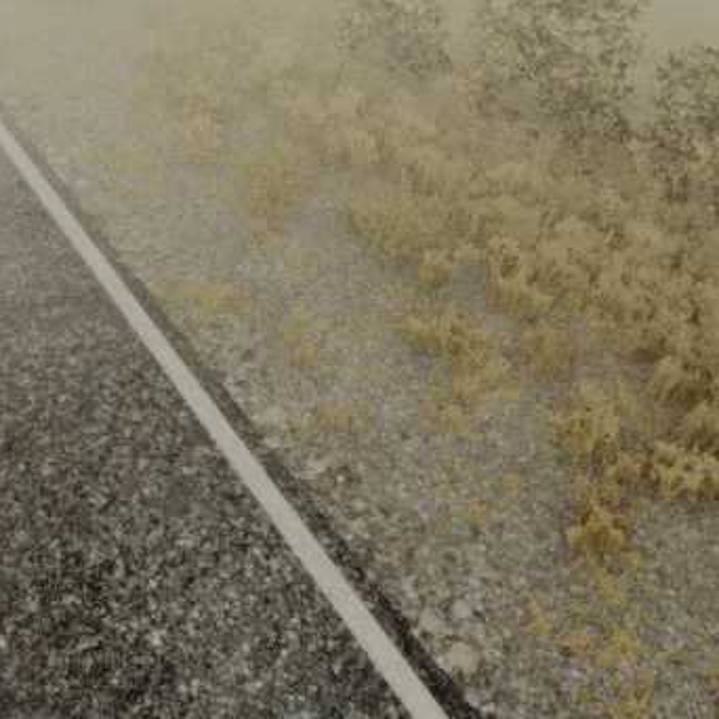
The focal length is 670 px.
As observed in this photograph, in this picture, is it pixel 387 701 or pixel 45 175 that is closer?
pixel 387 701

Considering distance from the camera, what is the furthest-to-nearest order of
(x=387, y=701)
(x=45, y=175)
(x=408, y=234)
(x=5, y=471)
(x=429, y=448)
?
(x=45, y=175), (x=408, y=234), (x=429, y=448), (x=5, y=471), (x=387, y=701)

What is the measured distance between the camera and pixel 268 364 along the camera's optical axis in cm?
626

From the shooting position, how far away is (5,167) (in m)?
7.88

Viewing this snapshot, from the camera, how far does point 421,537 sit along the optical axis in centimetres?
517

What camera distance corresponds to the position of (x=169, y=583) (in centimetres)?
469

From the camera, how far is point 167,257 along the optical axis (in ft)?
23.6

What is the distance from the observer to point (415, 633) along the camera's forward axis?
184 inches

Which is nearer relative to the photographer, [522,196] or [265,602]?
[265,602]

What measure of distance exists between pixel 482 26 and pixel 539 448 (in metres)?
6.11

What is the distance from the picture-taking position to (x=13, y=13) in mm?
11123

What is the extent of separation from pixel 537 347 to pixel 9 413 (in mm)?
4485

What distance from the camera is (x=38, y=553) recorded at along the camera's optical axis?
4.78 meters

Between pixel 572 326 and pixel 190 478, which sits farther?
pixel 572 326

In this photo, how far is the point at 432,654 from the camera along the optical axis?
457cm

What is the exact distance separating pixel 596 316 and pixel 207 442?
4.17 meters

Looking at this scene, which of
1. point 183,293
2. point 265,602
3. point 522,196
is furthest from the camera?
point 522,196

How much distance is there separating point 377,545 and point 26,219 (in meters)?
4.94

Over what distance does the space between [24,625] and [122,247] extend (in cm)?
389

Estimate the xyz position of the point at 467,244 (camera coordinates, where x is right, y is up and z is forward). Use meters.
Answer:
(1.23, 1.30, 7.28)

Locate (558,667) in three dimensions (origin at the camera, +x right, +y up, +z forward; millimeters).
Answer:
(1329, -1969, 4569)

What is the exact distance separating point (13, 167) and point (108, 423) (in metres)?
4.05

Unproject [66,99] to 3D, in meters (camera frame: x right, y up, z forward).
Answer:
(-3.93, 3.60, 9.40)
